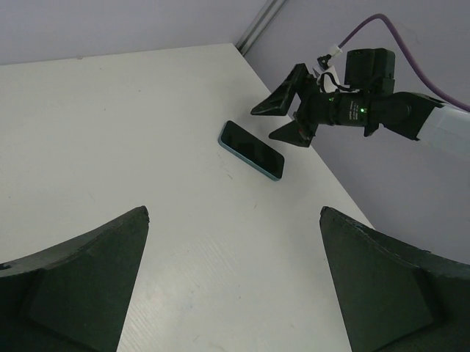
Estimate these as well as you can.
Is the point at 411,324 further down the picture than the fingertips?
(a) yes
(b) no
(a)
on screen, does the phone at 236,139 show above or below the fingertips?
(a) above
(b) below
(a)
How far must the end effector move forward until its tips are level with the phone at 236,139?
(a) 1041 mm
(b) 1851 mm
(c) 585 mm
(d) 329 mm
(d)
